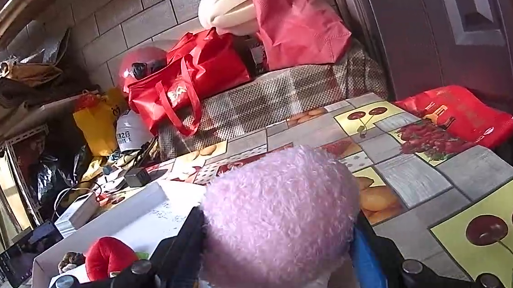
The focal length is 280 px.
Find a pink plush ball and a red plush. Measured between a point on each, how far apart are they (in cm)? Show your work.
Pink plush ball: at (280, 216), depth: about 9.4 cm
Red plush: at (107, 255), depth: about 24.7 cm
Difference across the image: about 21.1 cm
Depth difference = 24.7 - 9.4 = 15.3 cm
Straight-line distance = sqrt(difference across the image^2 + depth difference^2) = sqrt(21.1^2 + 15.3^2) = 26.1 cm
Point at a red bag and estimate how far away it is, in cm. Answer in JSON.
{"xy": [301, 30], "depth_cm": 73.3}
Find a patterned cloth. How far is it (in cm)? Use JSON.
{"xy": [273, 97], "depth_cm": 81.3}
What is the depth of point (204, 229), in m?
0.10
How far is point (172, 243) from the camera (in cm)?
8.6
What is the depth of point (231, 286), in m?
0.09
